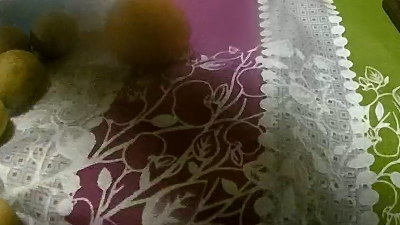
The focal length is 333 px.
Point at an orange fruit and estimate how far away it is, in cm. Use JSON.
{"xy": [147, 28], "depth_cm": 13.7}
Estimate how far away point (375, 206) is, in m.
0.109
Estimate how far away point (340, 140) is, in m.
0.127
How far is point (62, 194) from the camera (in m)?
0.112
